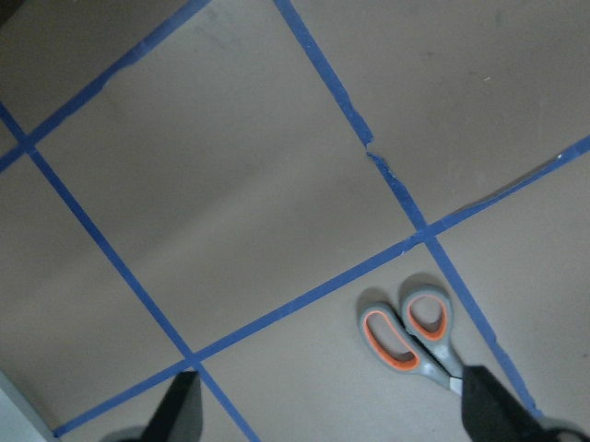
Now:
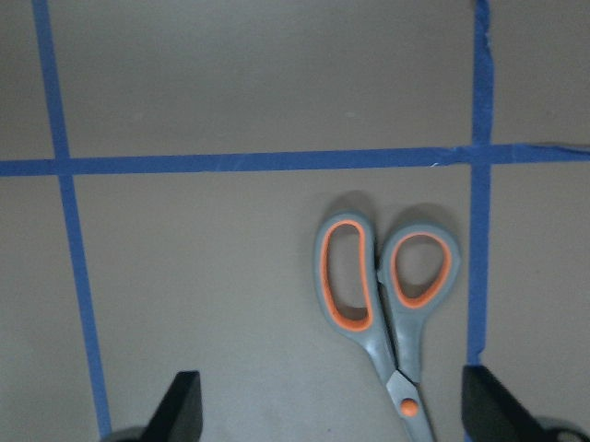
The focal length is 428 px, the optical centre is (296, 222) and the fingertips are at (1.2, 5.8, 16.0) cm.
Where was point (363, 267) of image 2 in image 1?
[395, 331]
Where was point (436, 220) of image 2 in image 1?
[422, 283]
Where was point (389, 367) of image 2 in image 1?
[445, 377]
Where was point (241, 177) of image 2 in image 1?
[296, 315]
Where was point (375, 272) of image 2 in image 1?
[404, 330]
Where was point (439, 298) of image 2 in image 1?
[449, 324]
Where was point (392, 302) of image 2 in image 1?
[424, 341]
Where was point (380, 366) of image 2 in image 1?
[440, 379]
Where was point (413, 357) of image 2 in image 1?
[455, 364]
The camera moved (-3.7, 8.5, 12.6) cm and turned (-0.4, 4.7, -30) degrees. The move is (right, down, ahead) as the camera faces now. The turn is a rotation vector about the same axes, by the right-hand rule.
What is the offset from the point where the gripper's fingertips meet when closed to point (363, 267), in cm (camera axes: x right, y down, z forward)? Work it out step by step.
Same point in image 1: (395, 331)
Lens distortion: small
With the camera's turn undone = (395, 331) rotated by (0.4, -4.7, 30) degrees = (294, 352)
Parallax in y = 352 - 267 = 85 px
Pixels from centre = 352 - 222 = 130 px
Depth = (focal length * move down - pixels from centre * move ahead) / parallax = (428 * 8.5 - 130 * 12.6) / 85 = (3638 - 1638) / 85 = 2000 / 85 = 23.5 cm
Right of the camera = (x - centre x) * depth / focal length = (363 - 296) * 23.5 / 428 = 3.7 cm
Down from the camera = (y - centre y) * depth / focal length = (267 - 222) * 23.5 / 428 = 2.5 cm
Offset = (right, down, depth) - fingertips = (3.7, 2.5, 23.5) - (1.2, 5.8, 16.0) = (2.5, -3.3, 7.5) cm
Between the fingers? no
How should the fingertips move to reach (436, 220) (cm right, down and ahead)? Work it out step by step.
Same point in image 1: (422, 283)
Lens distortion: small
With the camera's turn undone = (422, 283) rotated by (0.4, -4.7, 30) degrees = (341, 324)
Parallax in y = 324 - 220 = 104 px
Pixels from centre = 324 - 222 = 102 px
Depth = (focal length * move down - pixels from centre * move ahead) / parallax = (428 * 8.5 - 102 * 12.6) / 104 = (3638 - 1285.2) / 104 = 2352.8 / 104 = 22.6 cm
Right of the camera = (x - centre x) * depth / focal length = (436 - 296) * 22.6 / 428 = 7.4 cm
Down from the camera = (y - centre y) * depth / focal length = (220 - 222) * 22.6 / 428 = -0.1 cm
Offset = (right, down, depth) - fingertips = (7.4, -0.1, 22.6) - (1.2, 5.8, 16.0) = (6.2, -5.9, 6.6) cm
Between the fingers? no
